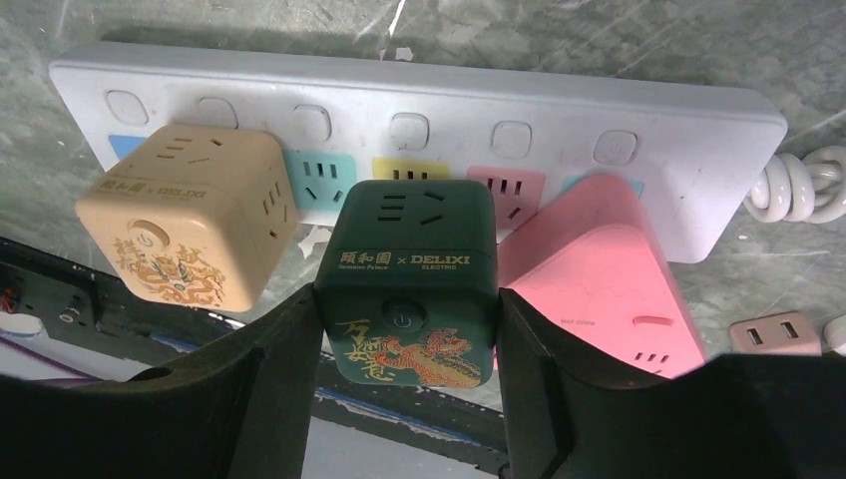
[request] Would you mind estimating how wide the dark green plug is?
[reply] For the dark green plug, the width is 5.4 centimeters.
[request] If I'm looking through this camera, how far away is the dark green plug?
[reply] Along the camera's viewing axis, the dark green plug is 12.5 centimeters out.
